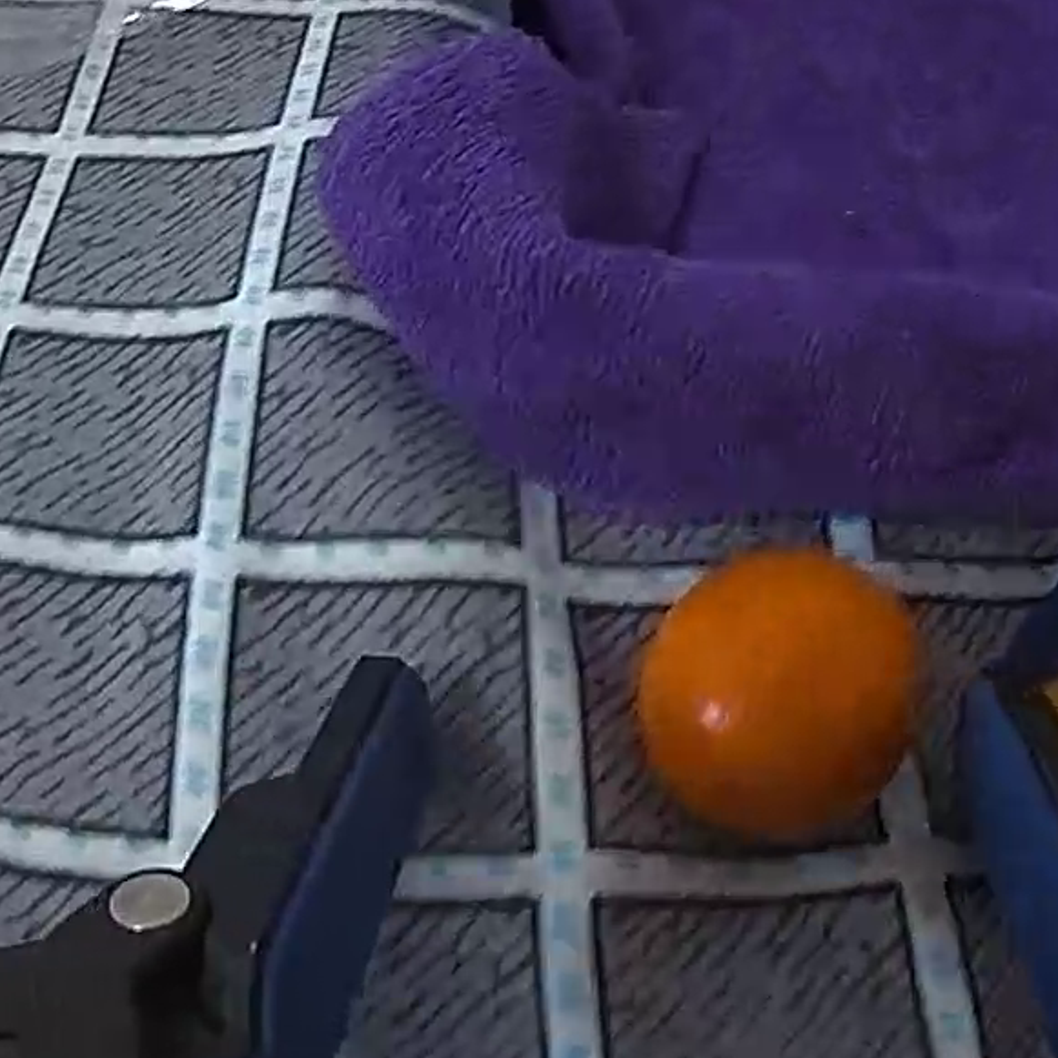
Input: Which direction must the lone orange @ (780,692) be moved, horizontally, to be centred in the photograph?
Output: Left
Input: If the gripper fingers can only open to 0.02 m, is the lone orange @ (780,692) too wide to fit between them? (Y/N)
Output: Y
